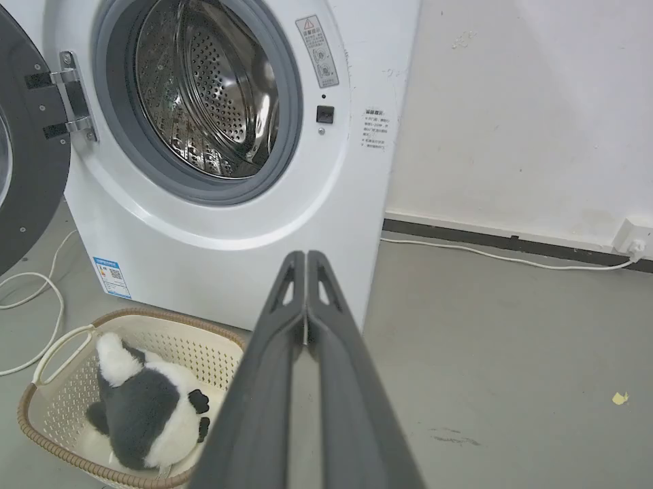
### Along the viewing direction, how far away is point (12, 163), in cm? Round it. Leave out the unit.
40

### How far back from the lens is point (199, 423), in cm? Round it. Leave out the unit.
49

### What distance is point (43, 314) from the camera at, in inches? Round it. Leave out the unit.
28

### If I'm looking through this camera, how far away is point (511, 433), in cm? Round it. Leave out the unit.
59

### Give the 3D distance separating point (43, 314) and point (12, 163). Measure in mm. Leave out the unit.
483

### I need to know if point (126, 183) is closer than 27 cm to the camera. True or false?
False

